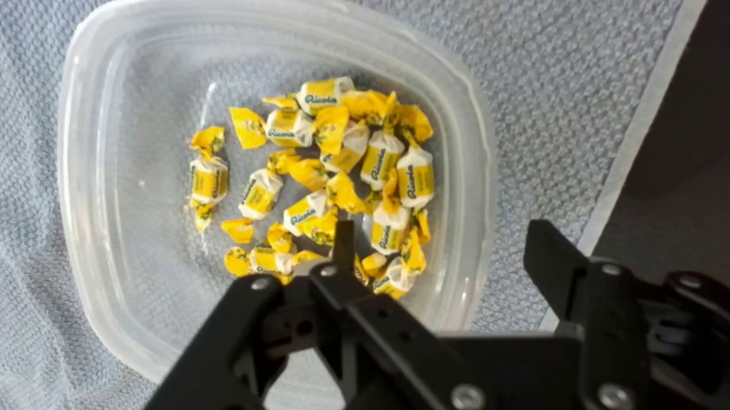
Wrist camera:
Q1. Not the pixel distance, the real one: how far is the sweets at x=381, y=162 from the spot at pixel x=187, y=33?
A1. 10.8 cm.

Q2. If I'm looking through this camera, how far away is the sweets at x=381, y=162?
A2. 17.6 cm.

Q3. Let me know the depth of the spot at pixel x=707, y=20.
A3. 15.4 cm.

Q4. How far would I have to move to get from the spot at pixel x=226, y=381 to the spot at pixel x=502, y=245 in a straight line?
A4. 14.4 cm.

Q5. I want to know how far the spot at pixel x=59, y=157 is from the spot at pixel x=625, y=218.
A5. 28.5 cm.

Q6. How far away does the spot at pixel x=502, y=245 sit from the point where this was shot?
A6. 19.3 cm.

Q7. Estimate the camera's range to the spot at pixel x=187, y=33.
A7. 19.1 cm.

